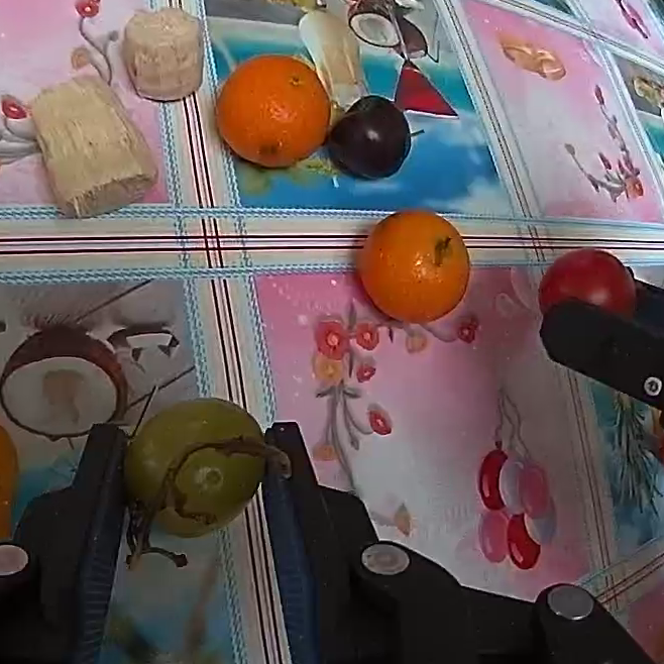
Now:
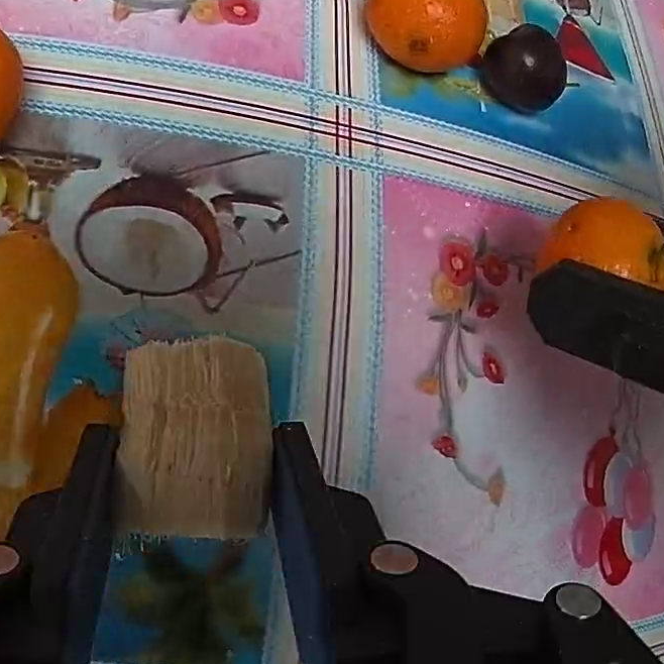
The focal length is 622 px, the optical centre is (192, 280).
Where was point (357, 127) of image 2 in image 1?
[224, 236]
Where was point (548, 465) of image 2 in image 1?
[444, 489]
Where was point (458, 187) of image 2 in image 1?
[323, 268]
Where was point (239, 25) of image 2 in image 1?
hidden
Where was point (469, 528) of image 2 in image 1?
hidden
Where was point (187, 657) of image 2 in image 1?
out of view
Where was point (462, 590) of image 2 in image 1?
on the gripper
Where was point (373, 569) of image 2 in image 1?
on the gripper
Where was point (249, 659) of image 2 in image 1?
out of view
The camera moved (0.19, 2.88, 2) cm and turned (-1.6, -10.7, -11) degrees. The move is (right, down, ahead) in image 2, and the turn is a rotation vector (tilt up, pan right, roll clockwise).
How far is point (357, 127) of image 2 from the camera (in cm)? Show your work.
Same point in image 1: (224, 236)
Lens distortion: too large to triangulate
Depth by eye ~ 16.3 cm
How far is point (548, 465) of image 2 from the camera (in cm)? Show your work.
Same point in image 1: (444, 489)
Lens distortion: too large to triangulate
Depth by eye ~ 14.4 cm
